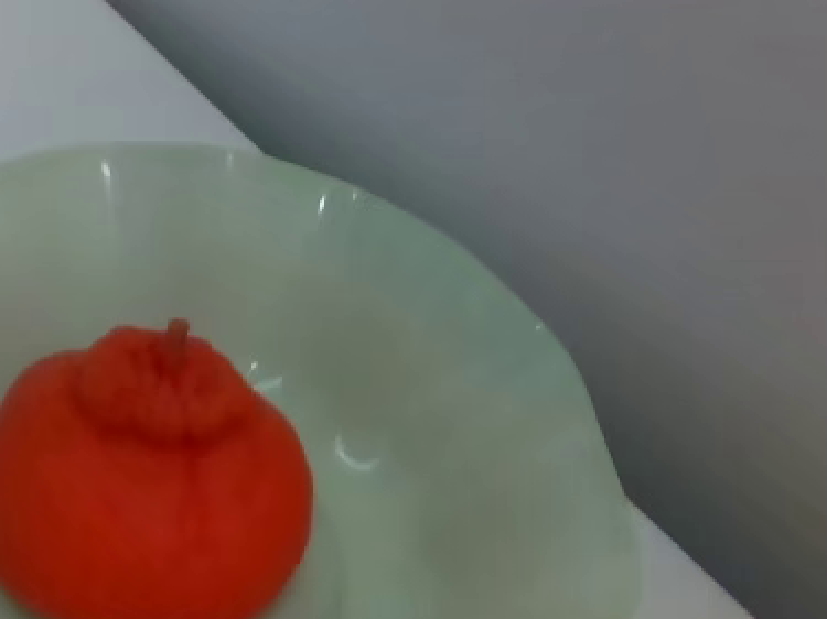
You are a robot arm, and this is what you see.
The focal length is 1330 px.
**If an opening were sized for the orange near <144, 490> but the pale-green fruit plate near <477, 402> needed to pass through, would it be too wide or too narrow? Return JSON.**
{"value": "too narrow"}

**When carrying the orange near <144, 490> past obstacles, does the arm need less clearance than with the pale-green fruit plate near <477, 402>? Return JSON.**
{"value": "yes"}

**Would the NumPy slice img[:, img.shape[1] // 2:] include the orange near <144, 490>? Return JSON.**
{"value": "no"}

